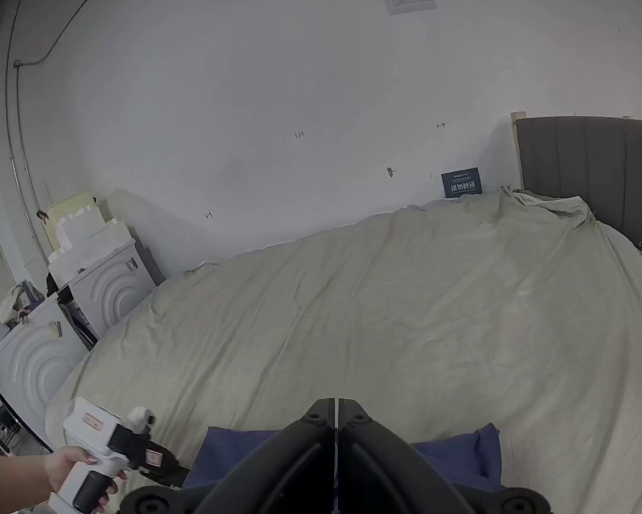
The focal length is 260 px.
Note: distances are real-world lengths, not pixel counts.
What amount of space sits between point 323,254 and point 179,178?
1.02 meters

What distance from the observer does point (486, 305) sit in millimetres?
395

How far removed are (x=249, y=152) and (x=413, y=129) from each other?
760 mm

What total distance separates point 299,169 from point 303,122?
22.1 centimetres

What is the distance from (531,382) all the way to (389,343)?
0.24 m

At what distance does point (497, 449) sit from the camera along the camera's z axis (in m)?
0.18

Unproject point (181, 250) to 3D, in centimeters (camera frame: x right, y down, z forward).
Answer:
(-89.0, -5.7, 153.1)

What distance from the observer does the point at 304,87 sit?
1.02m

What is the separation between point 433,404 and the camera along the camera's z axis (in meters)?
0.28

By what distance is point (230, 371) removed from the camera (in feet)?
1.58

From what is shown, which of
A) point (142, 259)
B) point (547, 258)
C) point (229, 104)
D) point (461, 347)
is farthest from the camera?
point (142, 259)

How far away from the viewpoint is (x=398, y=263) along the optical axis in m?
0.65

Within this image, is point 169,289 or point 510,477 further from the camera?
point 169,289

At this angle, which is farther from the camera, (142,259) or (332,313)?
(142,259)

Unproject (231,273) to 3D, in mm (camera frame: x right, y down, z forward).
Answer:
(-382, 64, 1074)

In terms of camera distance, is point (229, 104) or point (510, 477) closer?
point (510, 477)

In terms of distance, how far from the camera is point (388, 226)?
3.072 ft

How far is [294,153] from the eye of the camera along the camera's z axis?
116.1cm

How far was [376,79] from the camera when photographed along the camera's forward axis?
0.95 m

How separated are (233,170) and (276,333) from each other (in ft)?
3.25

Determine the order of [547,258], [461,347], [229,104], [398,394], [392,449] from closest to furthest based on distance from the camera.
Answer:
[392,449] → [398,394] → [461,347] → [547,258] → [229,104]

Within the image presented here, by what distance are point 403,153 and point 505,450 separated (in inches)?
43.79

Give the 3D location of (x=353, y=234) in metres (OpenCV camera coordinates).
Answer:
(0.122, -0.085, 0.984)
